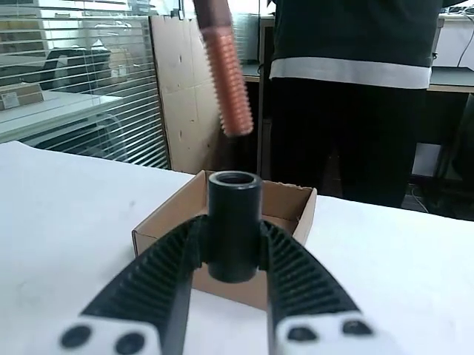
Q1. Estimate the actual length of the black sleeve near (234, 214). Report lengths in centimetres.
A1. approximately 5cm

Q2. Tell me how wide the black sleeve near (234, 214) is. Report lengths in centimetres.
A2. approximately 2cm

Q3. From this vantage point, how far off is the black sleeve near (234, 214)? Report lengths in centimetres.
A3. approximately 13cm

